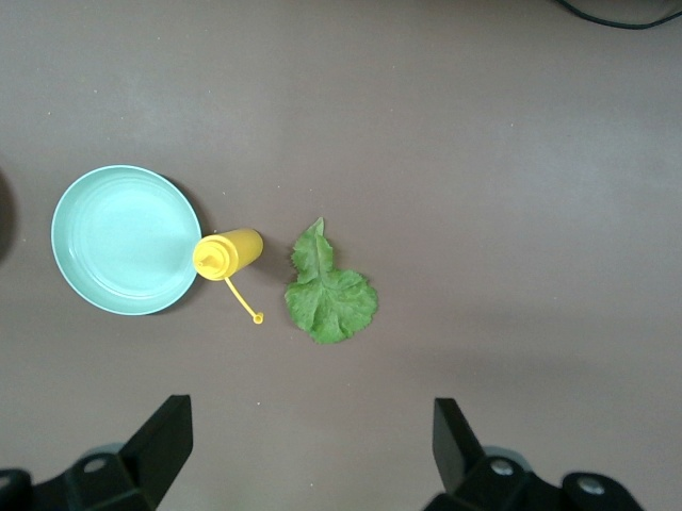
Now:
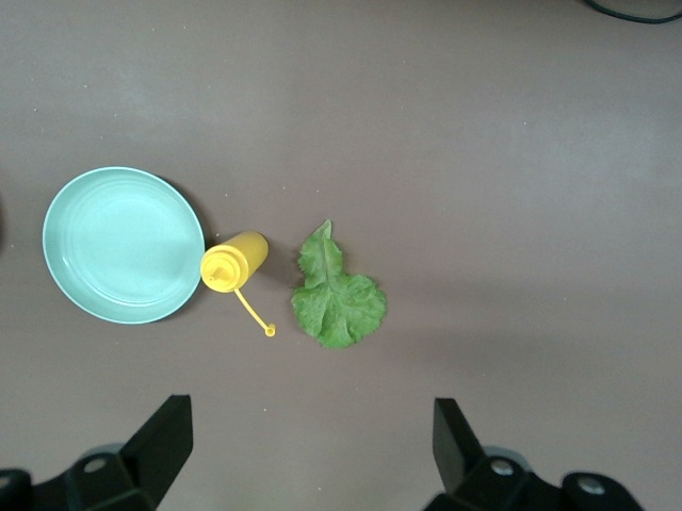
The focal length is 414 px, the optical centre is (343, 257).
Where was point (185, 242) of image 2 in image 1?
[184, 237]
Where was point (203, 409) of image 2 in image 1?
[200, 402]
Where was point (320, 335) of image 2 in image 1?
[312, 330]
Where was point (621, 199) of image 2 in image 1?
[610, 199]
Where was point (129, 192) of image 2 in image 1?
[133, 189]
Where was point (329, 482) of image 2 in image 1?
[321, 479]
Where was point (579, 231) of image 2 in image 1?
[568, 230]
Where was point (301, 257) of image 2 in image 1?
[294, 253]
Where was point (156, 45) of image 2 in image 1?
[160, 52]
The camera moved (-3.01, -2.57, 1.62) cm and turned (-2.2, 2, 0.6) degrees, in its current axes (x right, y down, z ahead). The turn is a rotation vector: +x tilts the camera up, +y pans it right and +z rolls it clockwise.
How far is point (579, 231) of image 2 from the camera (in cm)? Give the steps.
Same point in image 1: (568, 230)
Lens distortion: small
With the camera's turn undone = (568, 230) rotated by (2.2, -2, -0.6) degrees = (550, 212)
Parallax in x = 550 − 579 = -29 px
Pixels from centre = 550 − 343 = 207 px
Depth = (focal length × move right − pixels from centre × move ahead) ÷ parallax = (414 × (-3.01) − 207 × 1.62) ÷ (-29) = (-1246.14 − 335.34) ÷ (-29) = -1581.48 ÷ (-29) = 54.5 cm
